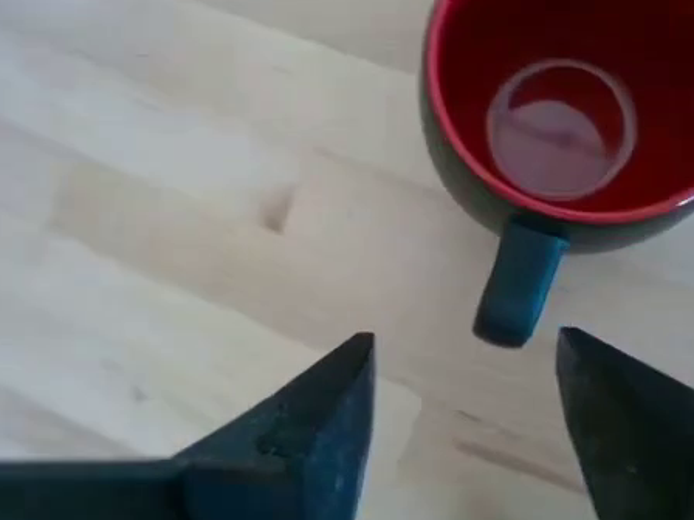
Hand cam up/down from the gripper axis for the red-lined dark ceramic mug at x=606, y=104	Up.
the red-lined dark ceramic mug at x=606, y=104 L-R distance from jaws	69 mm right.
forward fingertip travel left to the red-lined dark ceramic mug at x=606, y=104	132 mm.
